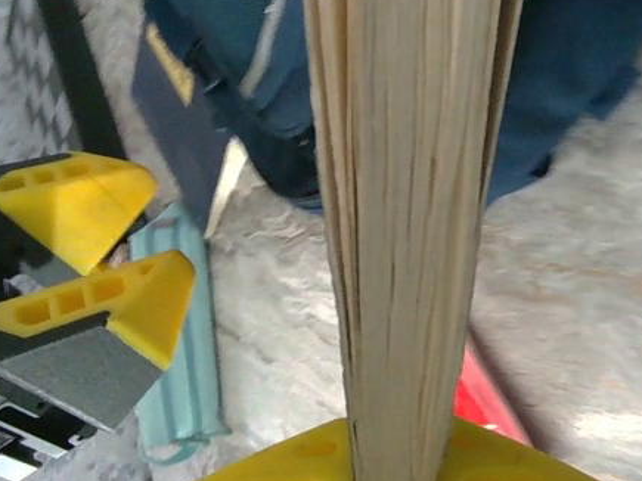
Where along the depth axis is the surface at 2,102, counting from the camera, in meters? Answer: It's 0.838 meters away.
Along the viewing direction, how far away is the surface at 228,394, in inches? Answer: Approximately 22.6 inches.
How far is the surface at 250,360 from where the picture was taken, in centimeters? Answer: Maybe 52.3 centimeters.
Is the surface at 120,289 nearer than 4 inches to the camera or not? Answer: No
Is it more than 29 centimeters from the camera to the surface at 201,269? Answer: Yes
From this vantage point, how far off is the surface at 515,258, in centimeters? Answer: That's 27.6 centimeters.
